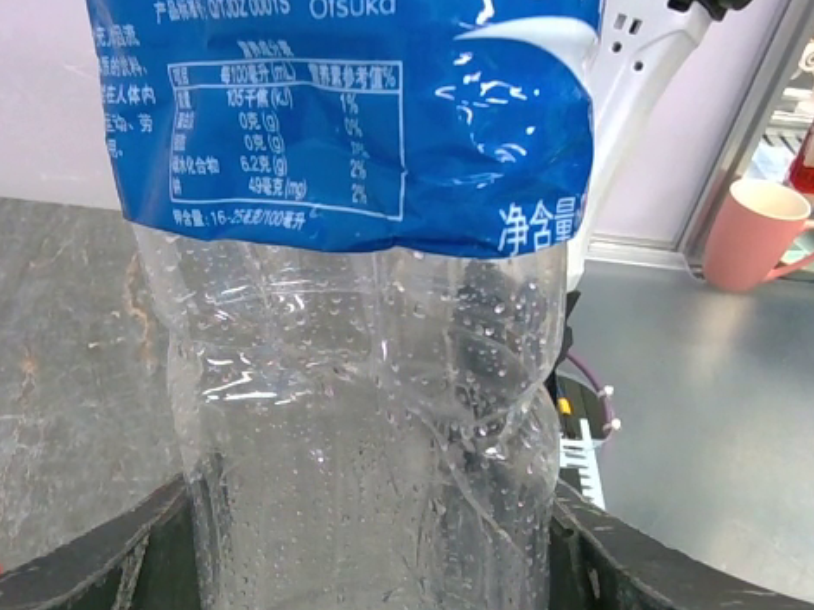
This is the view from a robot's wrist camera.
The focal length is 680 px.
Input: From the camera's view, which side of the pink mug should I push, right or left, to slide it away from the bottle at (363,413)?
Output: left
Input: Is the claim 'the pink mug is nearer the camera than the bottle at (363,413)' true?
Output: no
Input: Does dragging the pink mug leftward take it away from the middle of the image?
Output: no
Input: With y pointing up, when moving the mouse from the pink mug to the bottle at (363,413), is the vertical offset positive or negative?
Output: negative
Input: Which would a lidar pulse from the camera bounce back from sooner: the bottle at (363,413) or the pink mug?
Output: the bottle
